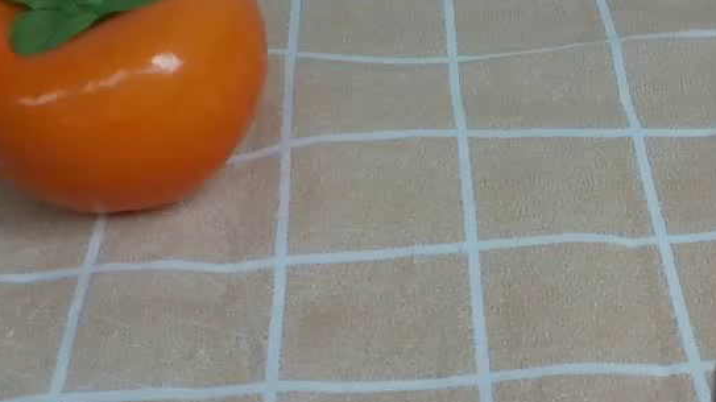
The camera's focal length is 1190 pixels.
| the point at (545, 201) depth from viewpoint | 0.304 metres |
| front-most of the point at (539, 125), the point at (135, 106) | The point at (135, 106) |
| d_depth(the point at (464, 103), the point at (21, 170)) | 0.046 metres |
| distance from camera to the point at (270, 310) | 0.287 metres |
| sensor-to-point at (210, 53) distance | 0.285 metres |
